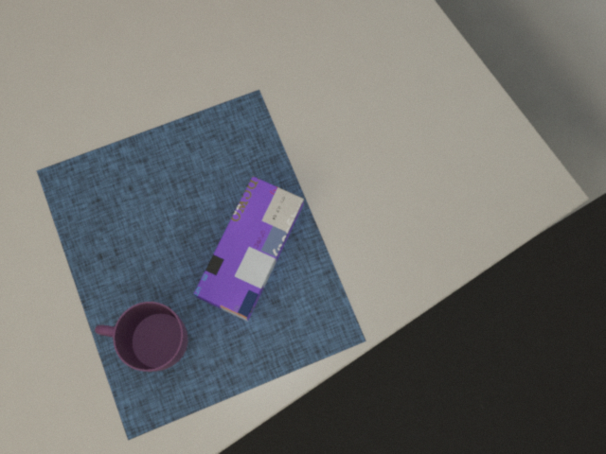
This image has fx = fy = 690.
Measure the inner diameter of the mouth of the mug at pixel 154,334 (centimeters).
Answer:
about 6.9 cm
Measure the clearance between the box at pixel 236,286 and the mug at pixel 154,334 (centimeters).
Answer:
about 2.9 cm
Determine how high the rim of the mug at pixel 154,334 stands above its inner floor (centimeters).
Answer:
about 6.9 cm
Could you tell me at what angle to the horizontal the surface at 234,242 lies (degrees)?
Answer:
about 0°
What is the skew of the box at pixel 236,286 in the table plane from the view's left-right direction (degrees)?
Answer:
about 65°
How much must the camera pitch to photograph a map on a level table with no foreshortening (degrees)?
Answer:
about 13°
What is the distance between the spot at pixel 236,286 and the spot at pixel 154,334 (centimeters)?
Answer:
about 11.0 cm
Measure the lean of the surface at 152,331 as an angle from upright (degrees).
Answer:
about 90°
